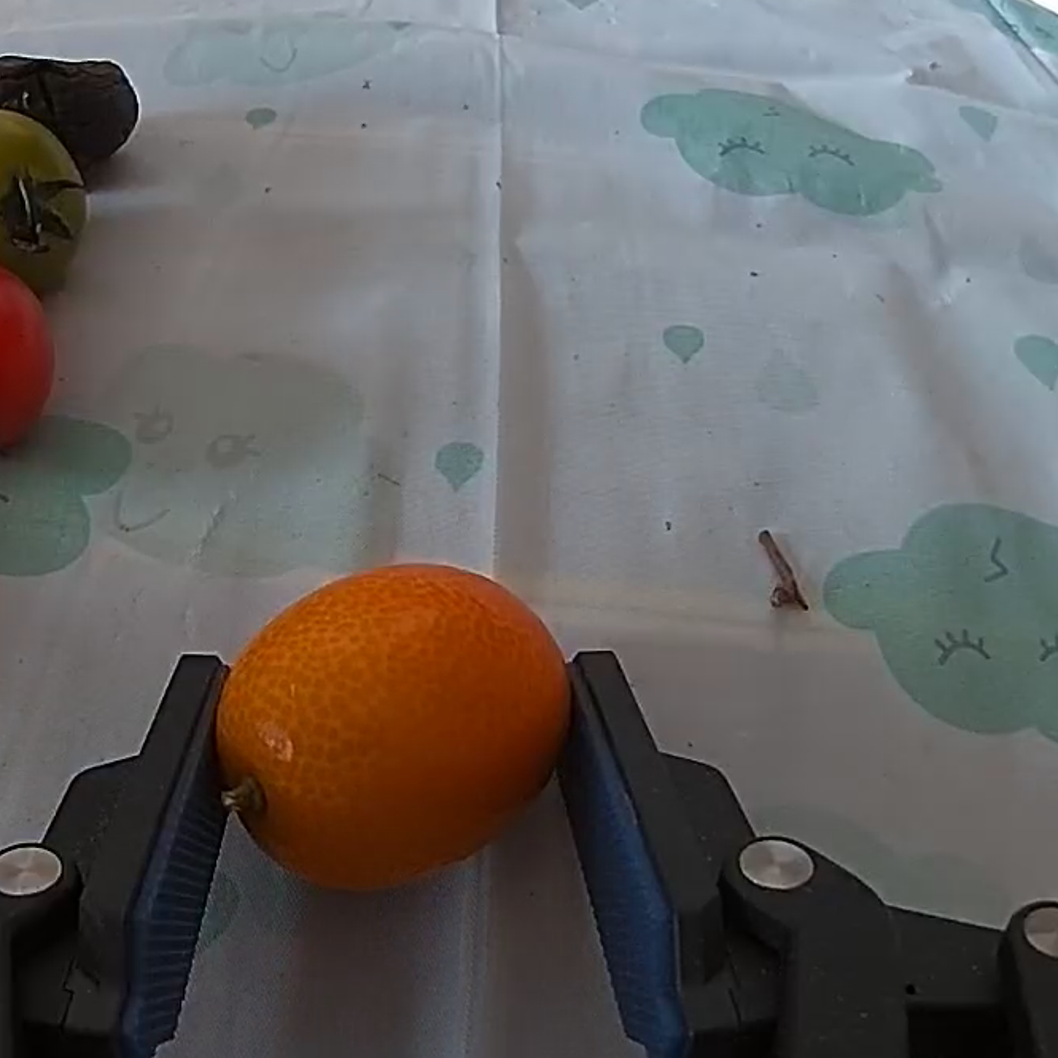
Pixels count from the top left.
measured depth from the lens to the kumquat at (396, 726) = 9.5 cm
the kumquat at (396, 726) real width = 3.7 cm
